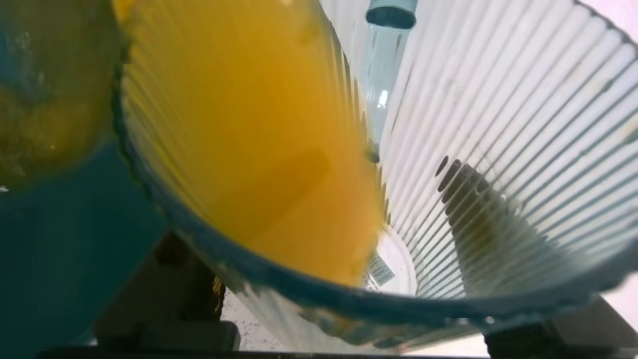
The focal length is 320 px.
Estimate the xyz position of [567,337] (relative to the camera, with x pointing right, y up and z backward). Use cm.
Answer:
(5.2, -3.2, -6.6)

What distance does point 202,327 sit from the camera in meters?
0.064

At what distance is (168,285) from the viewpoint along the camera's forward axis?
7.3 centimetres

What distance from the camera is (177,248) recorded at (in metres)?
0.083

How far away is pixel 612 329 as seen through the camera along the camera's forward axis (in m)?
0.067

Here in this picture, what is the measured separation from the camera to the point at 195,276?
77mm

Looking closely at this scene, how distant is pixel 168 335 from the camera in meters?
0.062

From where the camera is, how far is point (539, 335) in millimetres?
71

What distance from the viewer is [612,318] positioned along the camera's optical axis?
69 millimetres

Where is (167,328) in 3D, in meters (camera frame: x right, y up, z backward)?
(-0.029, -0.028, -0.063)

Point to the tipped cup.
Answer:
[469, 199]
